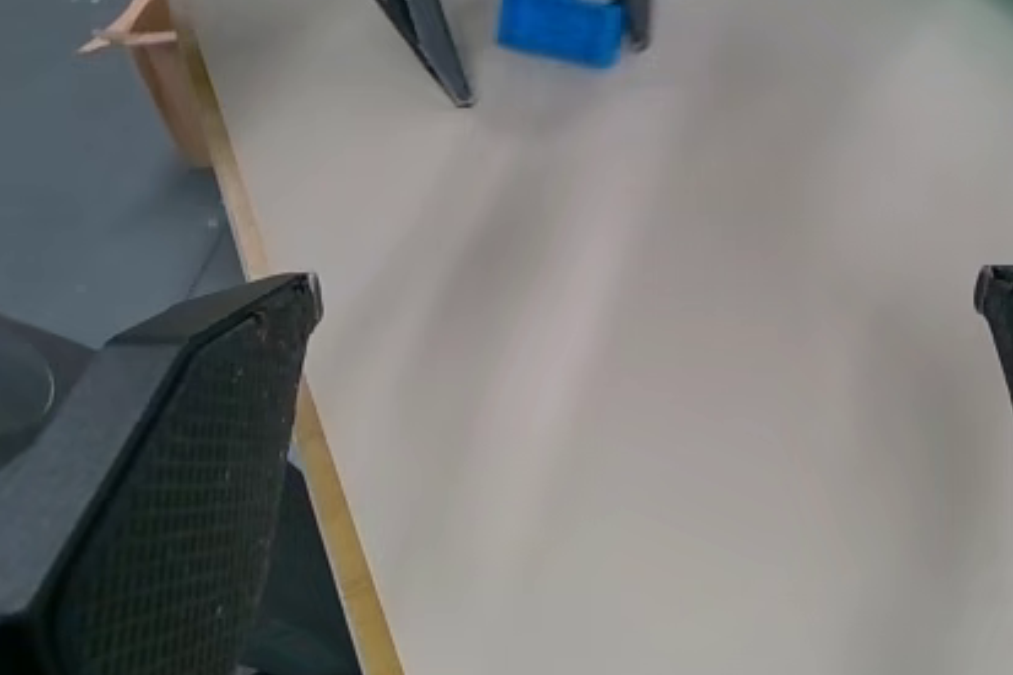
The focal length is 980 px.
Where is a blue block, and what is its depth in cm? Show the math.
Location: (540, 23)
Edges: (502, 19), (621, 38)
Size in the image = √((621 - 502)² + (38 - 19)²) = 121 px
Physical size ≈ 3.1 cm
Distance = focal length × physical size / size in the image = 980 × 3.1 / 121 = 25.1 cm
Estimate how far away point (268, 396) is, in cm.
8.7
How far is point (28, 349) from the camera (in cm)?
35.1
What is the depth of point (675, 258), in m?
0.206
